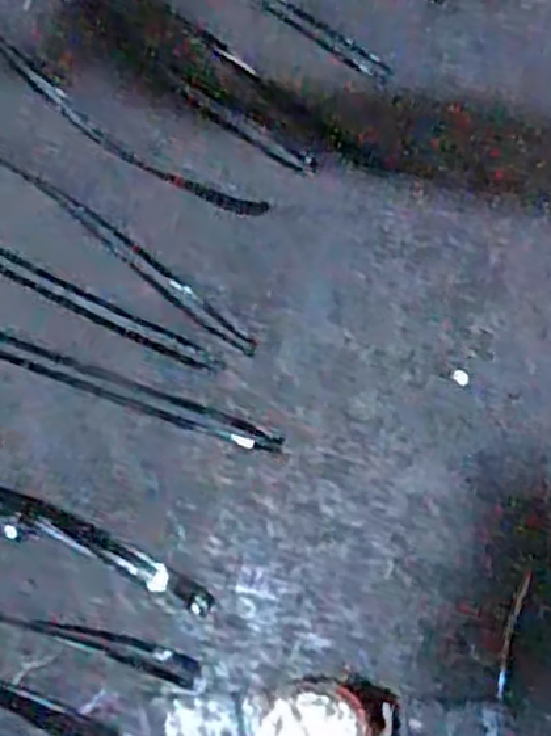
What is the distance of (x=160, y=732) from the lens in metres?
0.565

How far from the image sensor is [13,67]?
2.307 ft

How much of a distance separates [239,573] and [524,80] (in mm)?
426

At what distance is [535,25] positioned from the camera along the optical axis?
65.2 cm

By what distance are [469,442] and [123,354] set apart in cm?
25.2

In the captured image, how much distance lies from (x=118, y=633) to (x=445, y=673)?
0.678 ft

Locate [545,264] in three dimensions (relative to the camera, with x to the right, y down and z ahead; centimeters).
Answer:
(20.1, -7.7, 63.9)

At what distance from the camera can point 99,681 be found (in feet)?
1.897

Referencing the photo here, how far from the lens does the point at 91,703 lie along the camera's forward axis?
57.4 centimetres

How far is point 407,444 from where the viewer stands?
2.007ft

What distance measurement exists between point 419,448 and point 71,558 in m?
0.241

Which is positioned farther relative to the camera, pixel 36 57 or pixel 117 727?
pixel 36 57

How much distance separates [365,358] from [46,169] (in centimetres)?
29.1

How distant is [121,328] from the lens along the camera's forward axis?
645 mm

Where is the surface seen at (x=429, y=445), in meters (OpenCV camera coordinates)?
(0.107, 0.052, 0.610)

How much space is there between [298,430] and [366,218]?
0.170 meters

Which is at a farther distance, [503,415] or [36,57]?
[36,57]

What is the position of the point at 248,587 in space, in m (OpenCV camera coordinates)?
(-0.016, 0.140, 0.596)

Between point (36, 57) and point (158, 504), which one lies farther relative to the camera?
point (36, 57)

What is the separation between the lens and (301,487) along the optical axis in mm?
607

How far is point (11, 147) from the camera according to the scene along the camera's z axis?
68.9cm
